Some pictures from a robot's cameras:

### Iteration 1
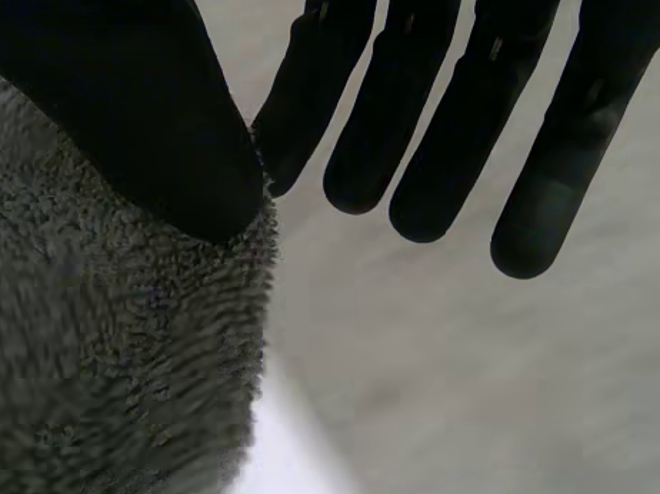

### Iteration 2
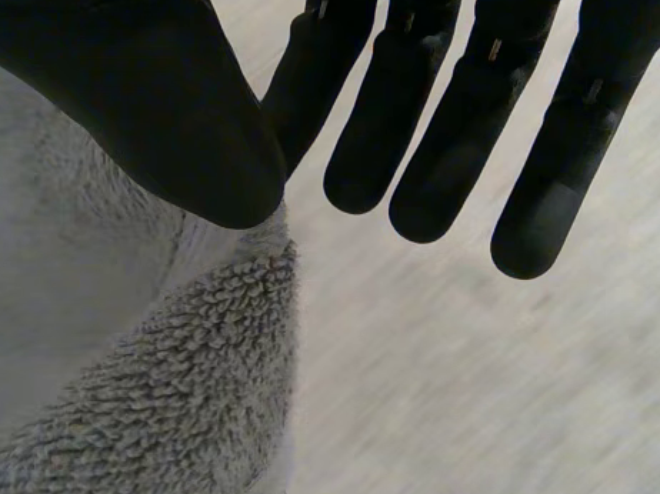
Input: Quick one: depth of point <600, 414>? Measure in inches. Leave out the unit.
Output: 20.7
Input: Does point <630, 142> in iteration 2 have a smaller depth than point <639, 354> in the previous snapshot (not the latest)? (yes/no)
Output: No.
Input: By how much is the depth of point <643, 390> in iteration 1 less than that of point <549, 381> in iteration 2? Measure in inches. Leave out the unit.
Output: 5.3
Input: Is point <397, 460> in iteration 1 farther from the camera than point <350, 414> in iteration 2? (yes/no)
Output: No.
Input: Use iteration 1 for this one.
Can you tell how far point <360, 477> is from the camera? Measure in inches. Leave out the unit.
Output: 17.6
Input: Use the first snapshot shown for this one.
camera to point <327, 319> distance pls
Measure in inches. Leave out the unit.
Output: 18.7
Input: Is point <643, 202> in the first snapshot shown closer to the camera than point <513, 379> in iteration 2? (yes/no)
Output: Yes.
